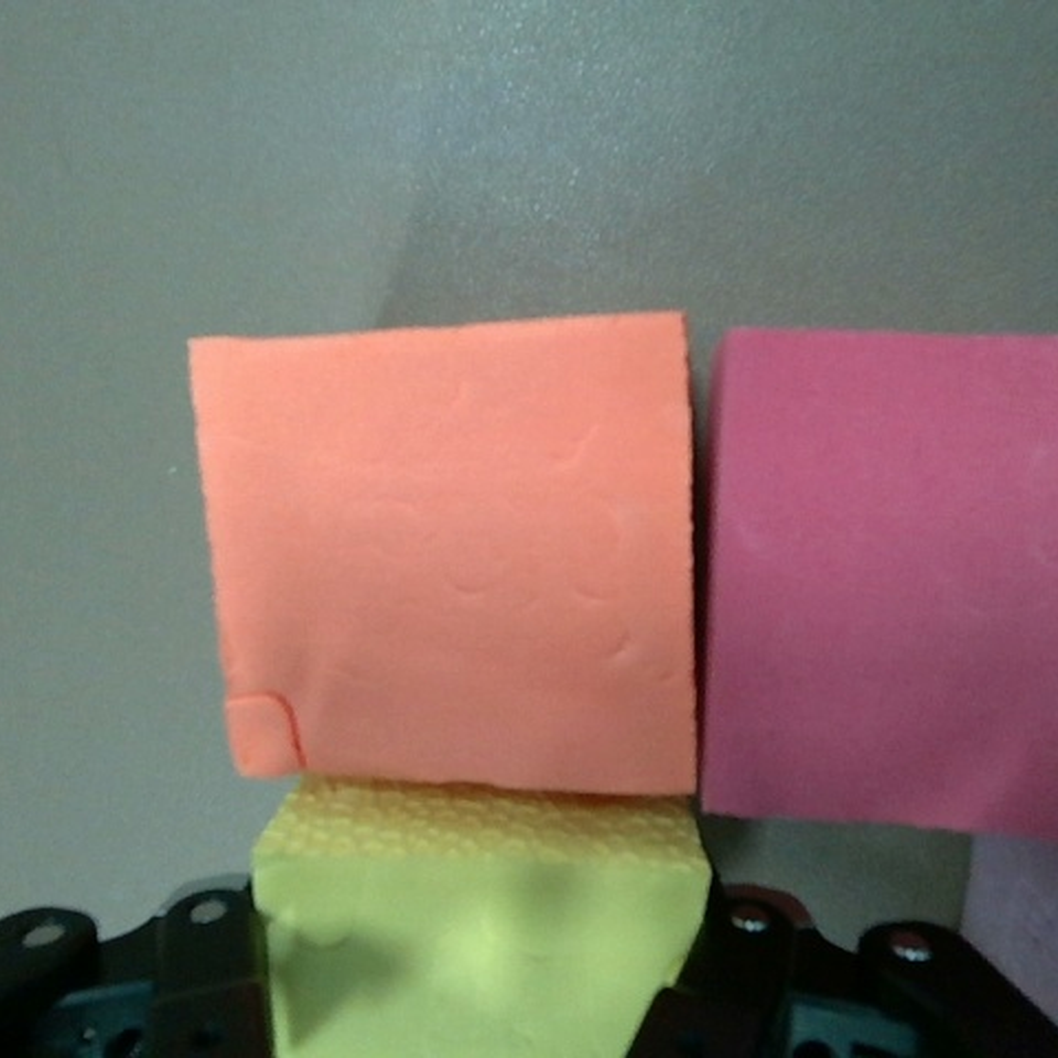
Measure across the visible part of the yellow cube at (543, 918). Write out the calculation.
True span: about 5.7 cm
Edges: (263, 918), (702, 918)
Span in pixels = 702 - 263 = 439 px
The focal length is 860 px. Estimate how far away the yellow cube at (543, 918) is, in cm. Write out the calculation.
Depth = focal length * true span / span in pixels = 860 * 5.7 / 439 = 11.2 cm
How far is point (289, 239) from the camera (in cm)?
16.2
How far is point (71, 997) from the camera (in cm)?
10.3
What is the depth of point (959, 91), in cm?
14.2
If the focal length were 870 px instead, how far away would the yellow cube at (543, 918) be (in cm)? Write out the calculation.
Depth = focal length * true span / span in pixels = 870 * 5.7 / 439 = 11.3 cm
